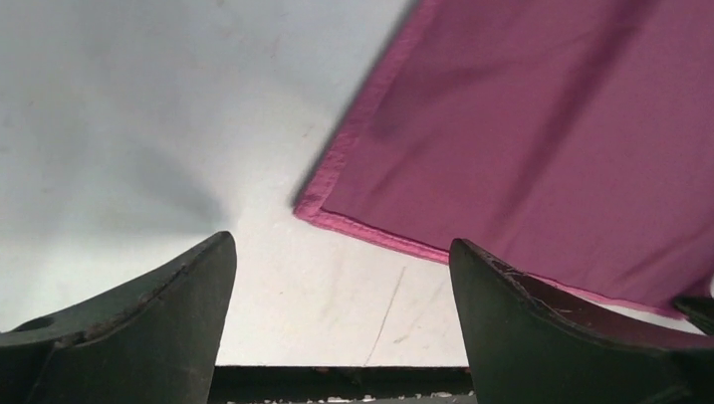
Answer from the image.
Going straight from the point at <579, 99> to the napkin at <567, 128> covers 1.5 centimeters.
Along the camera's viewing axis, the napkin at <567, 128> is 20.6 centimeters out.
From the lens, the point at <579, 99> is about 19.7 centimeters away.
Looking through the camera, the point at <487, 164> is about 19.7 centimeters away.
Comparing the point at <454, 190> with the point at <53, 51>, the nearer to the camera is the point at <53, 51>.
